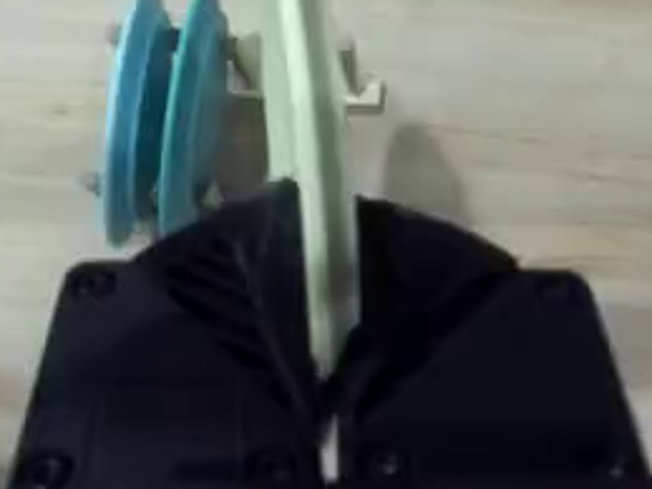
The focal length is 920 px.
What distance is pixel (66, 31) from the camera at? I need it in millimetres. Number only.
475
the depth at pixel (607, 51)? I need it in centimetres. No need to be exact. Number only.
44
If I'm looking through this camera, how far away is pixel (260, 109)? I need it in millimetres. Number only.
452
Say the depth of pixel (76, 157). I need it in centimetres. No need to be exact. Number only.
46
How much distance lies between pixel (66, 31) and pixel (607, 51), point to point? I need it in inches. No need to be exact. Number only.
11
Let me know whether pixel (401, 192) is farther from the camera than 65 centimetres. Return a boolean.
False
